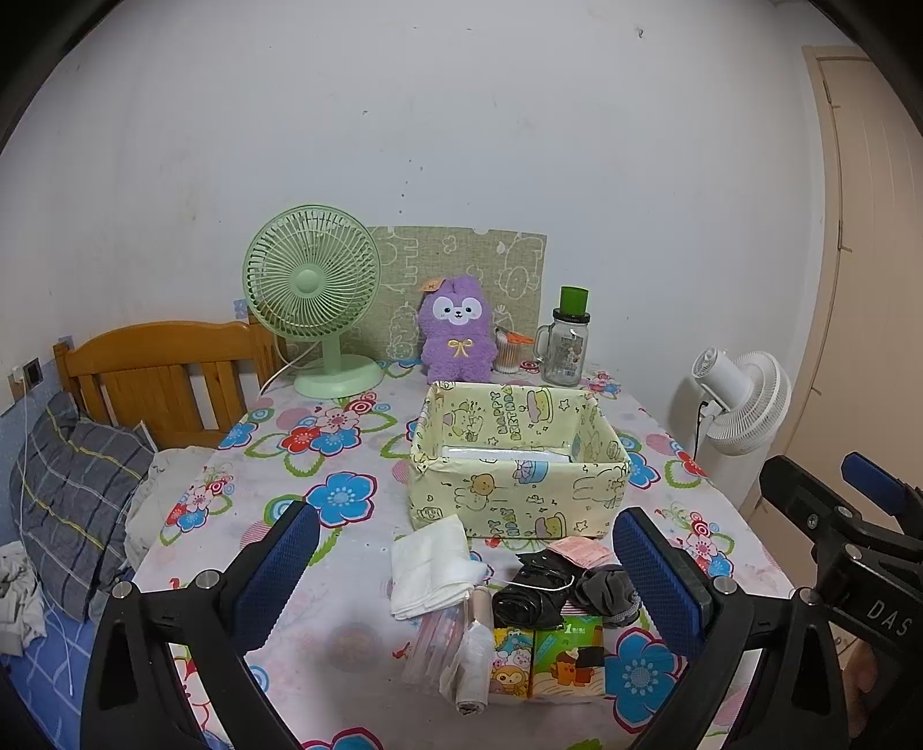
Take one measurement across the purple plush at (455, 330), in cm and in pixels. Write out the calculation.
Actual size ≈ 12.8 cm
Endpoints: (424, 334), (492, 327)
Size in the image = √((492 - 424)² + (334 - 327)²) = 68 px
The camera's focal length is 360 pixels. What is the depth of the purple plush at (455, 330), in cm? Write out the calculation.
Depth = focal length × actual size / size in the image = 360 × 12.8 / 68 = 67.8 cm
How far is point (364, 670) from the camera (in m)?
0.20
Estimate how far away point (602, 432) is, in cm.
35.1
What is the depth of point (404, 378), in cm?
67.0
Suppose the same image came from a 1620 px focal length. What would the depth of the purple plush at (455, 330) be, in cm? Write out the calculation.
Depth = focal length × actual size / size in the image = 1620 × 12.8 / 68 = 304.9 cm
